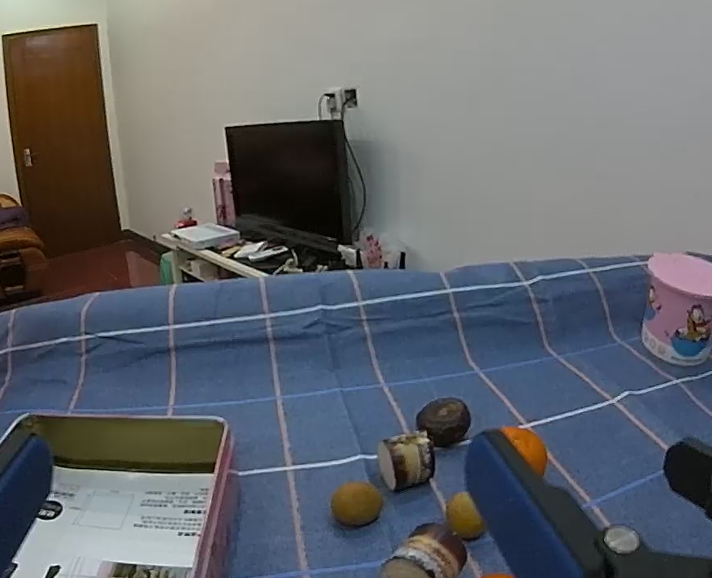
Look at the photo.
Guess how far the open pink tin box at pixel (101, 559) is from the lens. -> 21.9 centimeters.
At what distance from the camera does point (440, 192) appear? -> 155.4 centimeters.
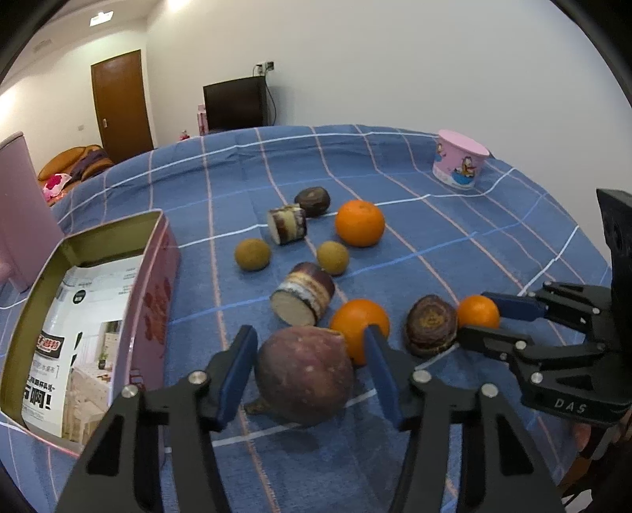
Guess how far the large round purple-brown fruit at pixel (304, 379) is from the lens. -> 8.9 centimeters.
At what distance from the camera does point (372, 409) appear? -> 11.6 centimeters.
